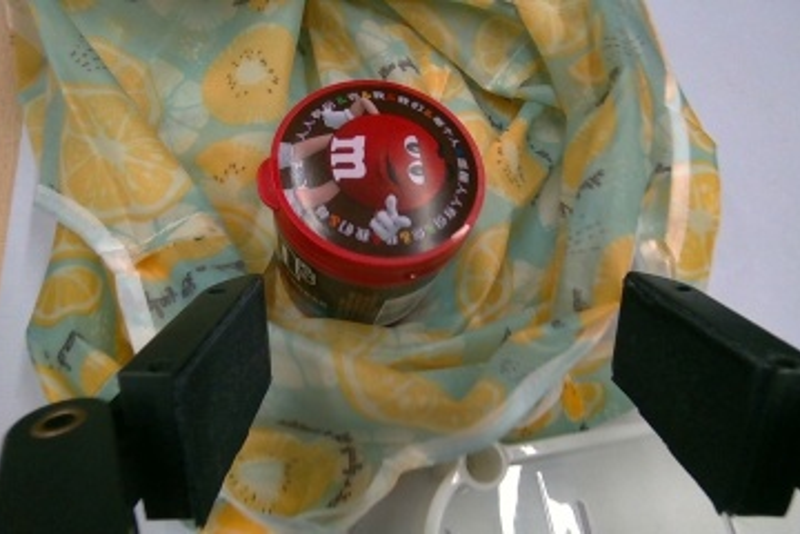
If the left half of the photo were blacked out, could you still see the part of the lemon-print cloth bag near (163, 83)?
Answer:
no
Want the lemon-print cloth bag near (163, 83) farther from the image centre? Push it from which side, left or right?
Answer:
right
